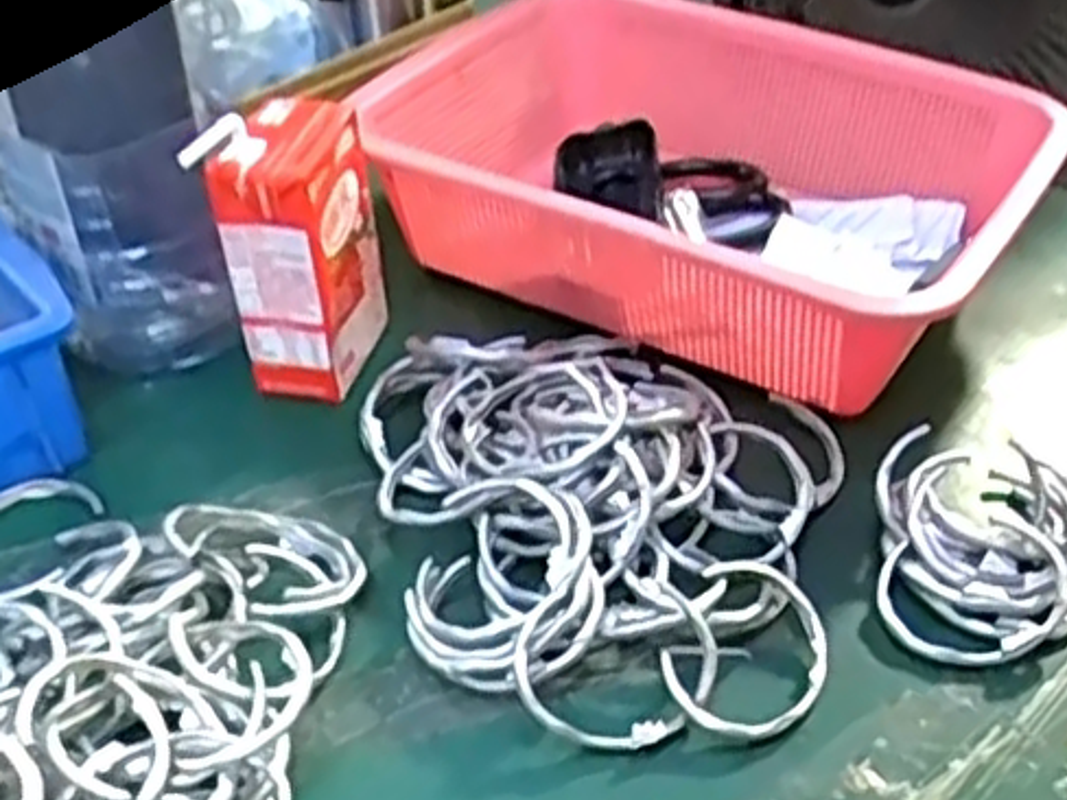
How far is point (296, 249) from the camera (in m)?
0.498
